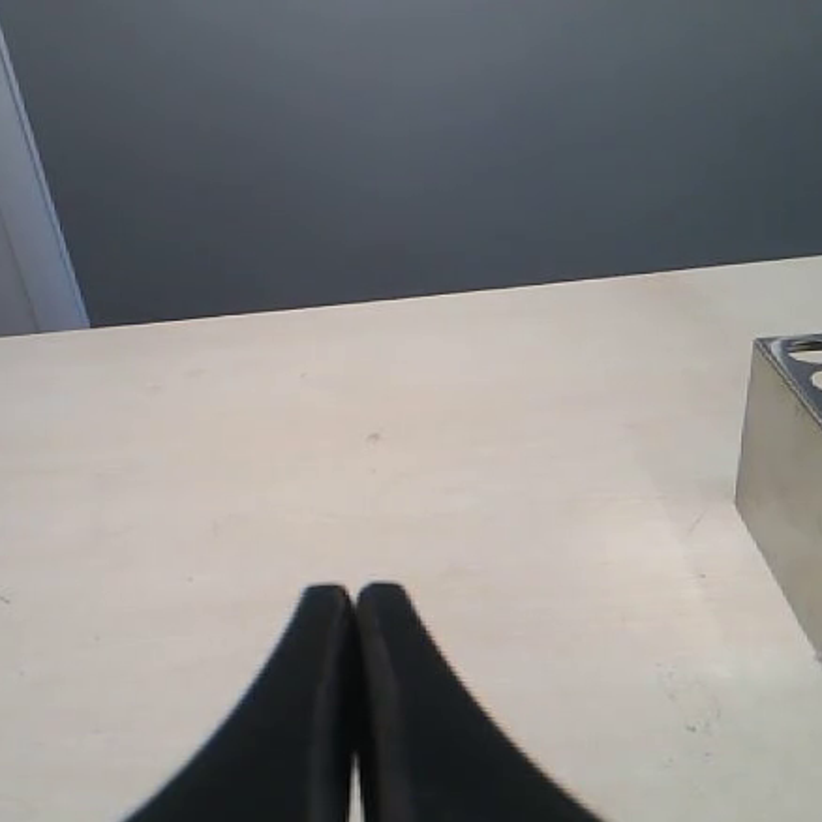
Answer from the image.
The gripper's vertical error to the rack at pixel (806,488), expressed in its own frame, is 8 cm down.
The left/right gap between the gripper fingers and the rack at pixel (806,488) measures 18 cm to the right.
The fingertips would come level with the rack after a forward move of 23 cm.
